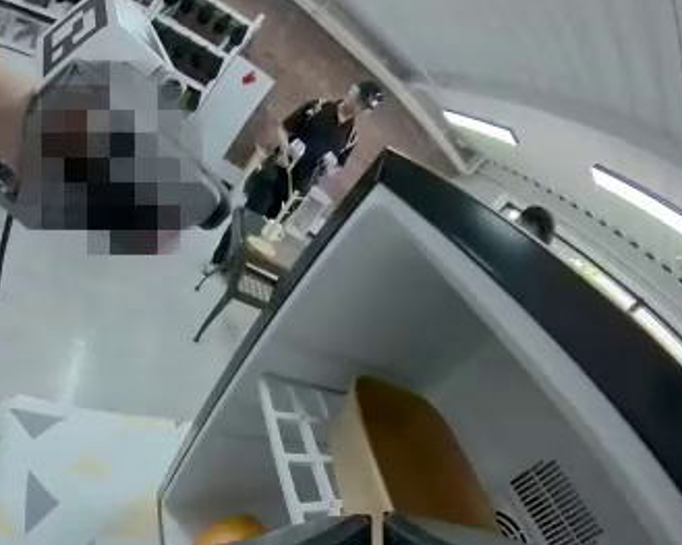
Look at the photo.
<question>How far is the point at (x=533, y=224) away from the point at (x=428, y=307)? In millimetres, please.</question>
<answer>around 1368 millimetres</answer>
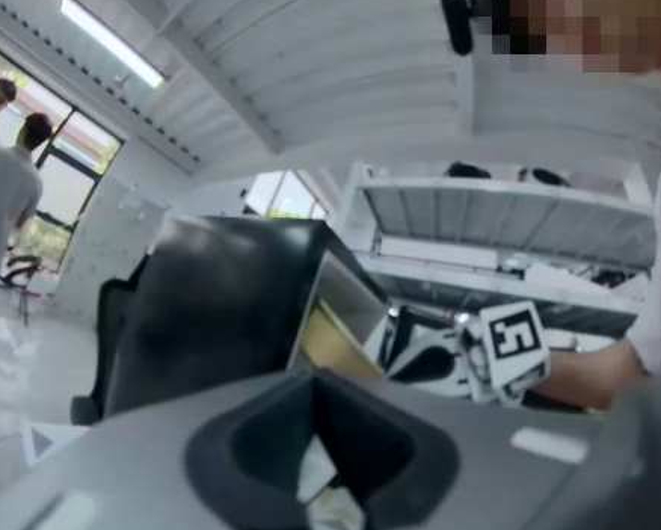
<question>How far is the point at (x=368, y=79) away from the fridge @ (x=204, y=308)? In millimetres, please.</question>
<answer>around 1961 millimetres</answer>
